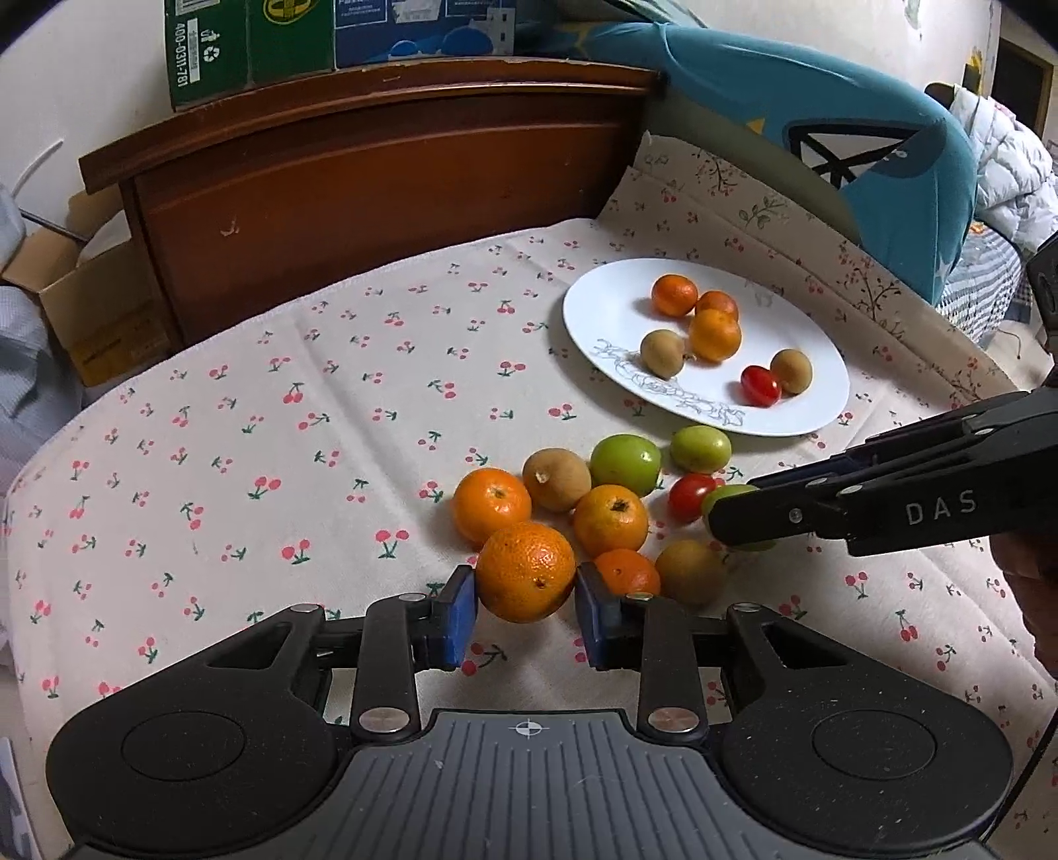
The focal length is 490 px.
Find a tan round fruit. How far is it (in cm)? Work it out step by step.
Position in the image: (556, 475)
Edges: (531, 456), (578, 500)
Span in pixels = √((578 − 531)² + (500 − 456)²) = 64 px
True span ≈ 2.8 cm
Depth = focal length × true span ÷ span in pixels = 490 × 2.8 ÷ 64 = 21.4 cm
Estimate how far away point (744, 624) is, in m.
0.087
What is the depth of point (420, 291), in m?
0.342
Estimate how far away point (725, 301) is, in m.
0.311
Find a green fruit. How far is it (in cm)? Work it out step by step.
Position in the image: (626, 461)
Edges: (592, 454), (659, 471)
Span in pixels = √((659 − 592)² + (471 − 454)²) = 69 px
True span ≈ 3.2 cm
Depth = focal length × true span ÷ span in pixels = 490 × 3.2 ÷ 69 = 22.7 cm
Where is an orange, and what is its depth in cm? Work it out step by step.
Position in the image: (527, 565)
Edges: (517, 623), (532, 522)
Span in pixels = √((532 − 517)² + (623 − 522)²) = 102 px
True span ≈ 3.2 cm
Depth = focal length × true span ÷ span in pixels = 490 × 3.2 ÷ 102 = 15.4 cm
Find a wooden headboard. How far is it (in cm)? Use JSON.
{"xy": [258, 198], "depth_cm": 27.7}
